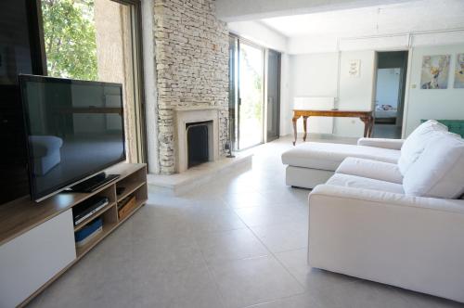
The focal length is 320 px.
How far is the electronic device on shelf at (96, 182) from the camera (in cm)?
234.2
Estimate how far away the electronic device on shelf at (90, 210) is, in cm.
230.7
